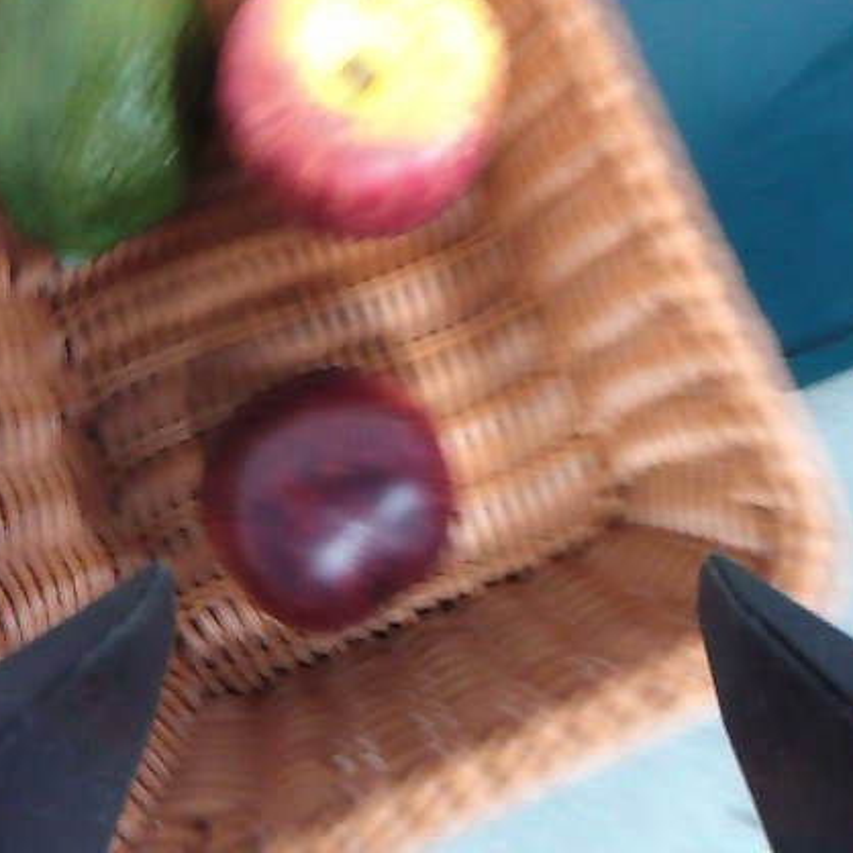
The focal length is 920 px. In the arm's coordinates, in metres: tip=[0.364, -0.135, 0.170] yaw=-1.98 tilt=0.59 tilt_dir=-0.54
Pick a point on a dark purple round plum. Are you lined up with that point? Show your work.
Dark purple round plum: pixel (329, 496)
Spot straight below the gripper: (413, 584)
Offset right in the picture ≈ -0.018 m
Offset up in the picture ≈ 0.018 m
Picture right, in the arm's axes = (cos(yaw), sin(yaw)) = (cos(-1.98), sin(-1.98)) = (-0.398, -0.917)
Picture up, in the arm's axes = (-sin(yaw), cos(yaw)) = (0.917, -0.398)
Move = offset right * picture right + offset up * picture up = -0.018 * (-0.398, -0.917) + 0.018 * (0.917, -0.398) = (0.024, 0.009) m
New position = tip + move = (0.364, -0.135) + (0.024, 0.009) = (0.388, -0.126) m
Distance to move = sqrt(0.024^2 + 0.009^2) = 0.026 m
Lined up (within 0.02 m)? 0.026 >= 0.02, so no
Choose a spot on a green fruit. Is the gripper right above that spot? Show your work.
Green fruit: pixel (84, 88)
Spot straight below the gripper: (413, 584)
Offset right in the picture ≈ -0.076 m
Offset up in the picture ≈ 0.112 m
Picture right, in the arm's axes = (cos(yaw), sin(yaw)) = (cos(-1.98), sin(-1.98)) = (-0.398, -0.917)
Picture up, in the arm's axes = (-sin(yaw), cos(yaw)) = (0.917, -0.398)
Move = offset right * picture right + offset up * picture up = -0.076 * (-0.398, -0.917) + 0.112 * (0.917, -0.398) = (0.133, 0.025) m
New position = tip + move = (0.364, -0.135) + (0.133, 0.025) = (0.497, -0.110) m
Distance to move = sqrt(0.133^2 + 0.025^2) = 0.135 m
Lined up (within 0.02 m)? 0.135 >= 0.02, so no
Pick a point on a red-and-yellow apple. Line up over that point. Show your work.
Red-and-yellow apple: pixel (360, 76)
Spot straight below the gripper: (413, 584)
Offset right in the picture ≈ -0.013 m
Offset up in the picture ≈ 0.112 m
Picture right, in the arm's axes = (cos(yaw), sin(yaw)) = (cos(-1.98), sin(-1.98)) = (-0.398, -0.917)
Picture up, in the arm's axes = (-sin(yaw), cos(yaw)) = (0.917, -0.398)
Move = offset right * picture right + offset up * picture up = -0.013 * (-0.398, -0.917) + 0.112 * (0.917, -0.398) = (0.108, -0.033) m
New position = tip + move = (0.364, -0.135) + (0.108, -0.033) = (0.472, -0.168) m
Distance to move = sqrt(0.108^2 + (-0.033)^2) = 0.113 m
Lined up to begin with (within 0.02 m)? 0.113 >= 0.02, so no
